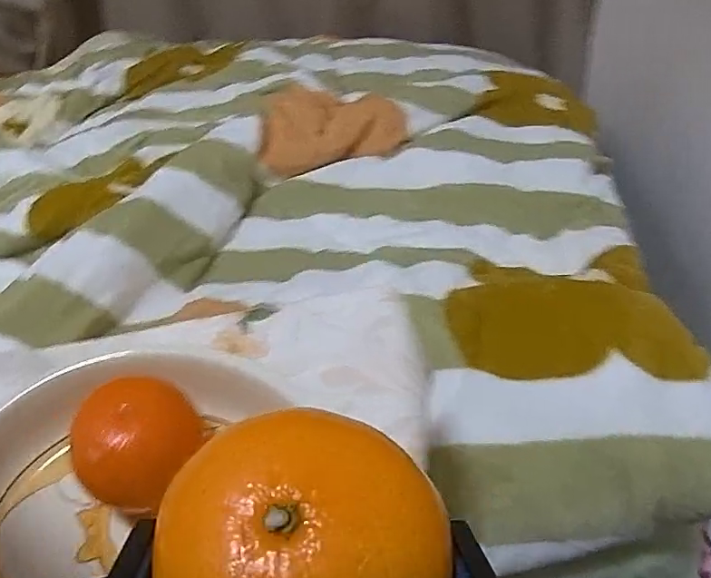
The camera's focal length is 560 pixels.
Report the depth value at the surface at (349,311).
Roughly 286 millimetres.
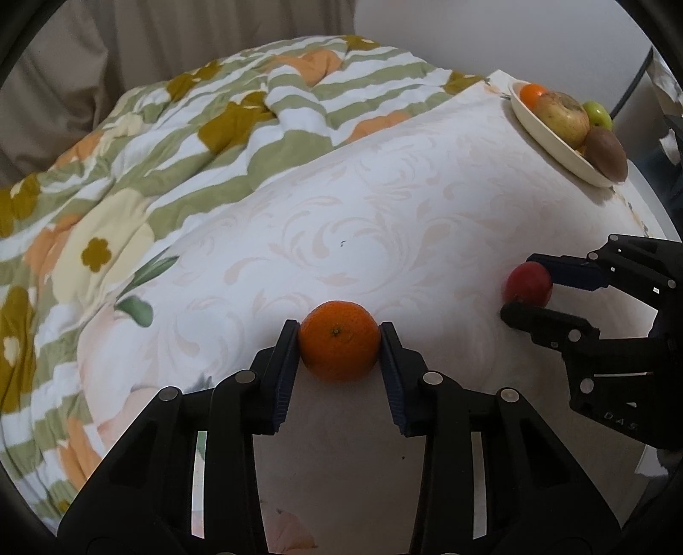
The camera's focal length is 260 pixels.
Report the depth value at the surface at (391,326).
Roughly 112 millimetres.
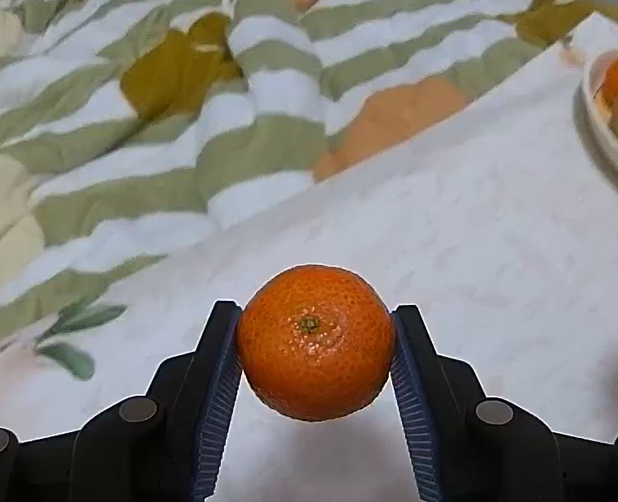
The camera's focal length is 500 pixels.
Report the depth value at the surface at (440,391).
Roughly 89 millimetres.
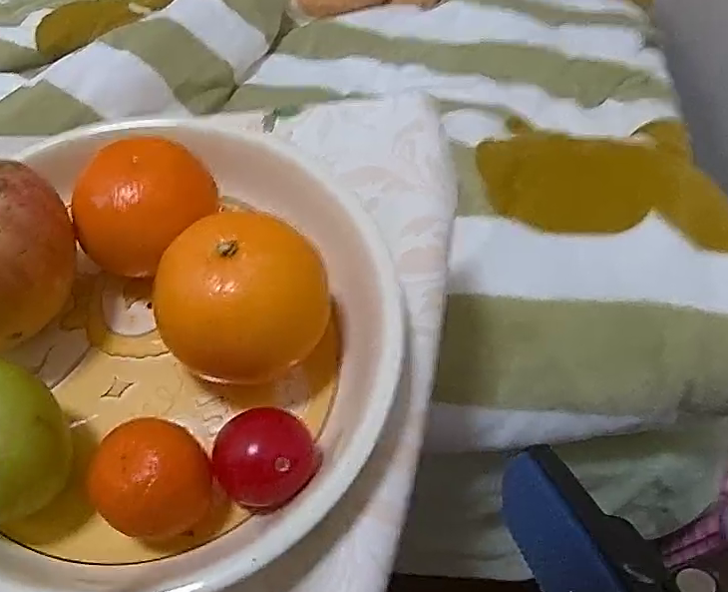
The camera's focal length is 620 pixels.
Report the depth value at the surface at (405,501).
Roughly 185 millimetres.
